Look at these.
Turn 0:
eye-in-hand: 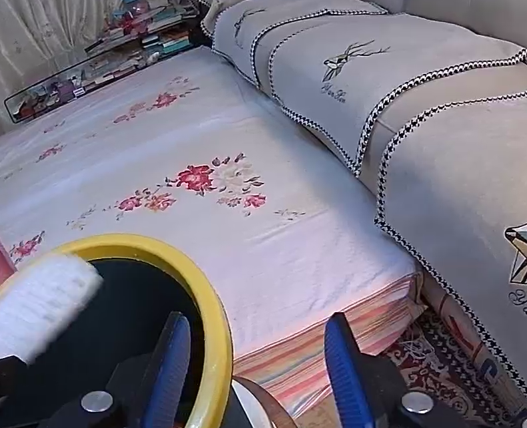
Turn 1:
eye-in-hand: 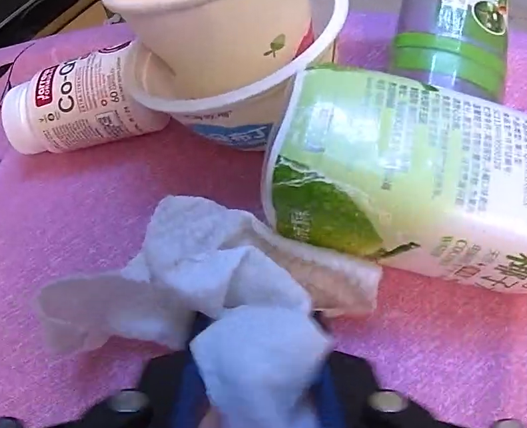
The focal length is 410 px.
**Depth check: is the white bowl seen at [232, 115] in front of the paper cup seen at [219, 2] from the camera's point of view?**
no

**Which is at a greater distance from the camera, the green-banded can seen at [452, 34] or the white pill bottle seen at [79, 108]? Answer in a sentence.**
Between the white pill bottle seen at [79, 108] and the green-banded can seen at [452, 34], the one that lies farther from the camera is the white pill bottle.

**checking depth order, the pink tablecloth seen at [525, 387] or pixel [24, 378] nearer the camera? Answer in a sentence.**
Between the pink tablecloth seen at [525, 387] and pixel [24, 378], the one more in the foreground is the pink tablecloth seen at [525, 387].

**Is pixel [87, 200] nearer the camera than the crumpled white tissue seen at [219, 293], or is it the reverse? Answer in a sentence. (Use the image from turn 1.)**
Of pixel [87, 200] and the crumpled white tissue seen at [219, 293], the lower depth value goes to the crumpled white tissue seen at [219, 293].

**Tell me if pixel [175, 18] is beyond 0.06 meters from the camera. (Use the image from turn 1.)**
yes

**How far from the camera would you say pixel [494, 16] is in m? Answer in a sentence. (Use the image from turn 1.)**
From the look of it, pixel [494, 16] is 0.13 meters from the camera.

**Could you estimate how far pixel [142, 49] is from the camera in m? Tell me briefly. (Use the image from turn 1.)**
Pixel [142, 49] sits 0.16 meters from the camera.

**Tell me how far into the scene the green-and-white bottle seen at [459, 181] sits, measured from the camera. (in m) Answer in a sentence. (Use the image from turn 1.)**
From the look of it, the green-and-white bottle seen at [459, 181] is 0.10 meters from the camera.

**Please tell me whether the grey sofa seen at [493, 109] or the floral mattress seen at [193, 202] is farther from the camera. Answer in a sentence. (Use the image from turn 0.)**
Checking the grey sofa seen at [493, 109] against the floral mattress seen at [193, 202], the farther from the camera turns out to be the floral mattress.

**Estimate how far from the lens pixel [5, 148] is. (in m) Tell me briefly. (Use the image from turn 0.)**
The camera is separated from pixel [5, 148] by 1.96 meters.

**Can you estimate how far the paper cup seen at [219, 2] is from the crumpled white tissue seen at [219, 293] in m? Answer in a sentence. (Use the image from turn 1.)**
The actual distance between the crumpled white tissue seen at [219, 293] and the paper cup seen at [219, 2] is close to 0.09 meters.

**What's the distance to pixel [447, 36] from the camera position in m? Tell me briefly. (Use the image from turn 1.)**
Pixel [447, 36] has a depth from the camera of 0.13 meters.

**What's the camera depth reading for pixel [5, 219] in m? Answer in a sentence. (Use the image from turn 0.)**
Seen from the camera, pixel [5, 219] lies at a depth of 1.34 meters.

